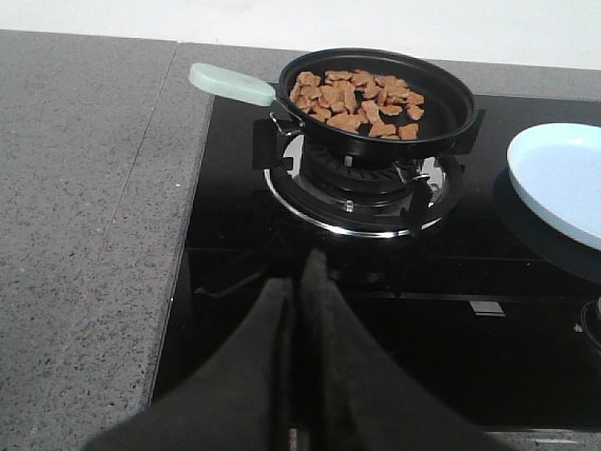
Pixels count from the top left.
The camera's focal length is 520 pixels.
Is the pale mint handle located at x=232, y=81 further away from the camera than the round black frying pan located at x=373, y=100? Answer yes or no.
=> no
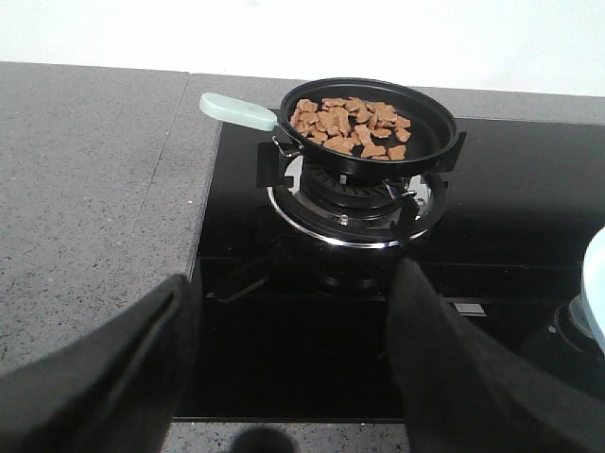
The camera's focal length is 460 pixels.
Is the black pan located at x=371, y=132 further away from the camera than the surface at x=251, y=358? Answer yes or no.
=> yes
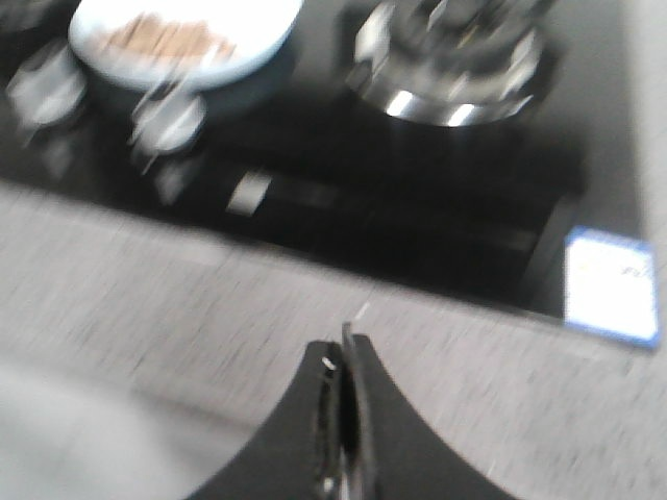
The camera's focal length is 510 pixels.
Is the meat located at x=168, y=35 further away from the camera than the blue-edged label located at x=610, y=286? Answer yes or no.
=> yes
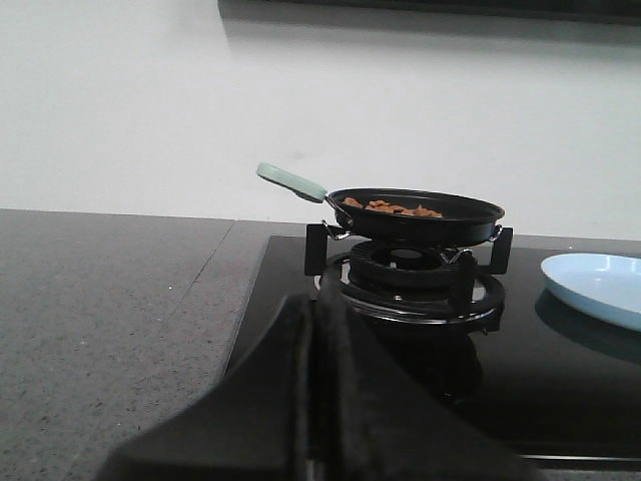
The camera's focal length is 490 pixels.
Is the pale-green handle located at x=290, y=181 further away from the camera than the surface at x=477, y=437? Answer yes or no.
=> yes
